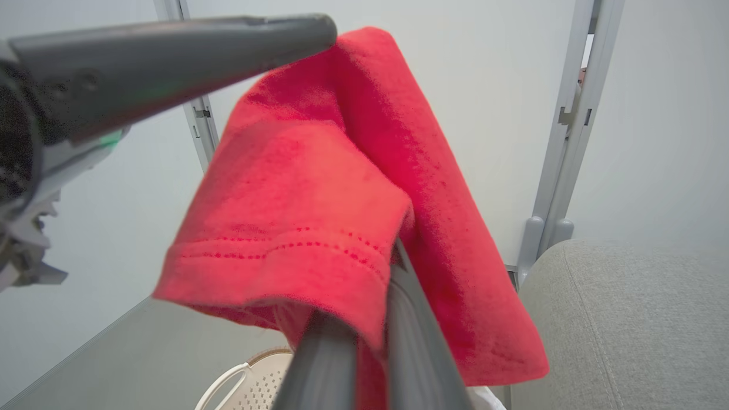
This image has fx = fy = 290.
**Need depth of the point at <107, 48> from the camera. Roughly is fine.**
~7 cm

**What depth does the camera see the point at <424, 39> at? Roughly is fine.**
~64 cm

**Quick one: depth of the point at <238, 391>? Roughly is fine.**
~47 cm

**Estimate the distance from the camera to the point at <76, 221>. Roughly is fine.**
~58 cm

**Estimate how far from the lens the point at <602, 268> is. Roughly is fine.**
~38 cm

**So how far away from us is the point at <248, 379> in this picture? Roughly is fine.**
~48 cm

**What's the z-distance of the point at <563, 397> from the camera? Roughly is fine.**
~29 cm

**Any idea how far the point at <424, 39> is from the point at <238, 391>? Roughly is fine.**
~78 cm

